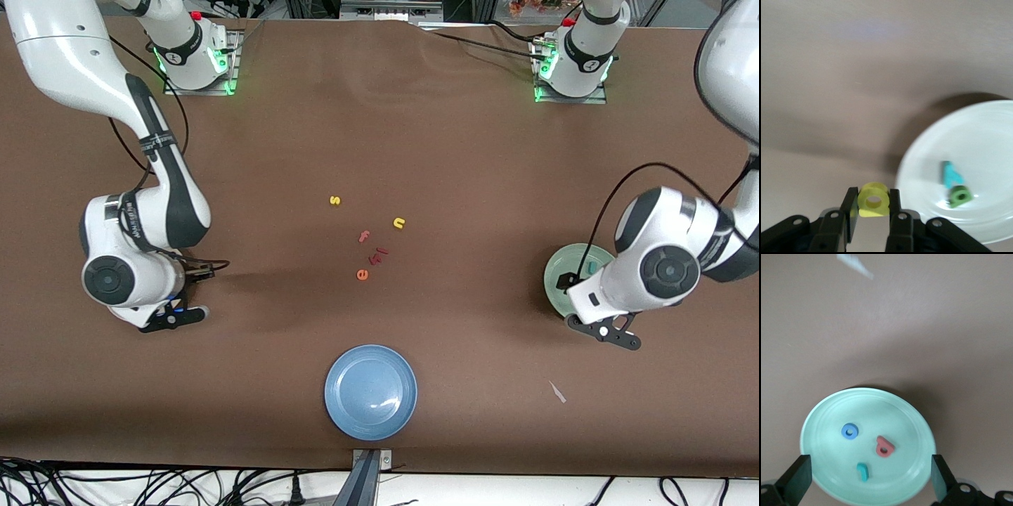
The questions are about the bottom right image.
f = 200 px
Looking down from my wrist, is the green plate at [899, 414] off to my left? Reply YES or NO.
NO.

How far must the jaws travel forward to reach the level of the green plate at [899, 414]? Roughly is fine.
5in.

